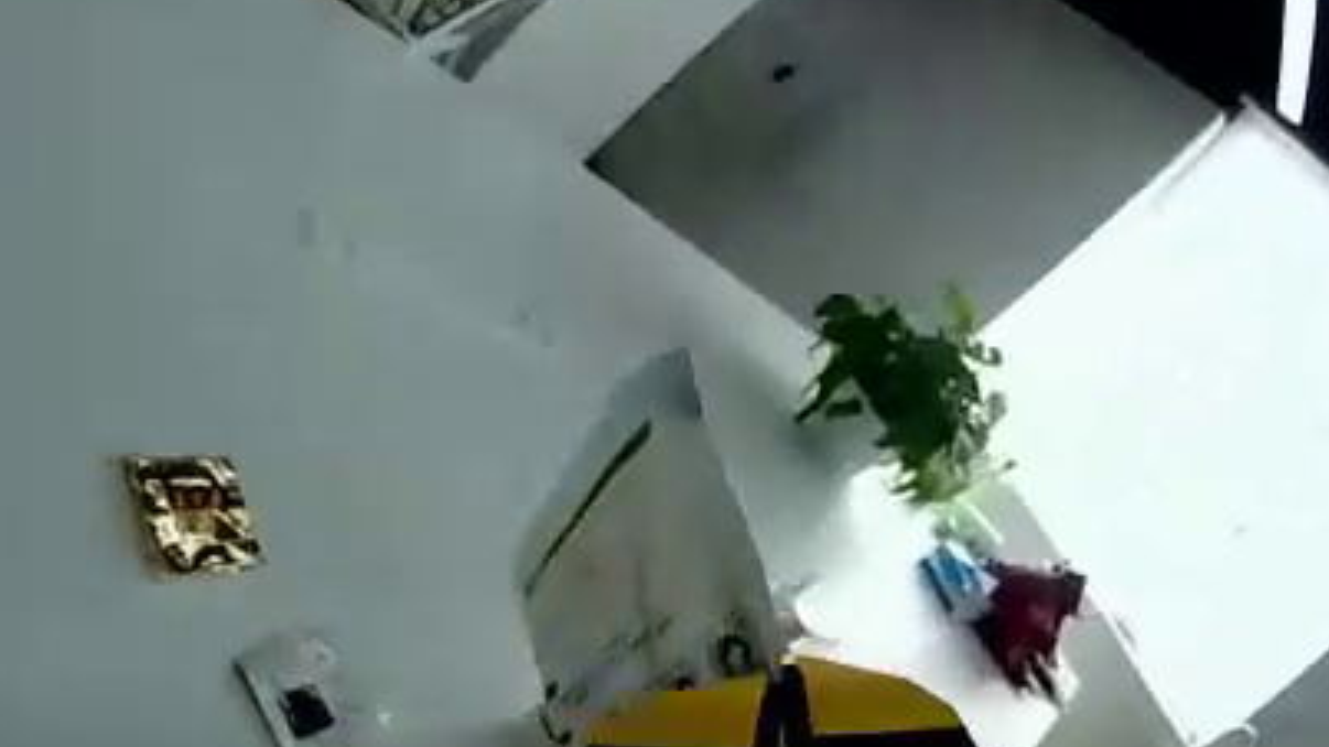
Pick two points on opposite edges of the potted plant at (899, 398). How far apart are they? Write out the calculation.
Physical span ≈ 32.3 cm
Endpoints: (895, 305), (905, 496)
Apparent span = √((905 - 895)² + (496 - 305)²) = 191 px
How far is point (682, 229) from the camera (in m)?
3.45
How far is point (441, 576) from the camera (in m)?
0.37
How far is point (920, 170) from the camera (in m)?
2.91
